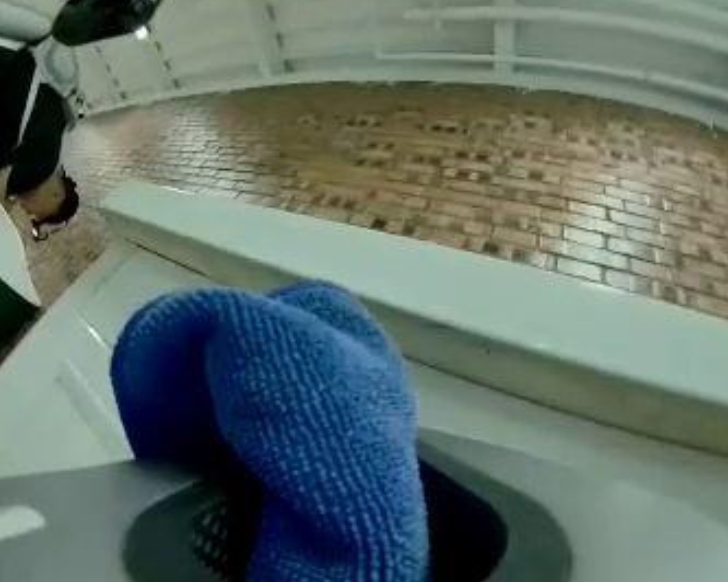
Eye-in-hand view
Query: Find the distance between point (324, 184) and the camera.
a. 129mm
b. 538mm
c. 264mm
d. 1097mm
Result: d. 1097mm
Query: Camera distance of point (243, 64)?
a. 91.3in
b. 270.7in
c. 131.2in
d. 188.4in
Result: a. 91.3in
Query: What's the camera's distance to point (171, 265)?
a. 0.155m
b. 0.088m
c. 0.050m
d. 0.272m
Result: d. 0.272m
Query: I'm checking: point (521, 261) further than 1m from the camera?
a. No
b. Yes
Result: a. No
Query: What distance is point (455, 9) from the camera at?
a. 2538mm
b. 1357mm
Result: b. 1357mm
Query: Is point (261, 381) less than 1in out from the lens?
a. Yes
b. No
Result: b. No
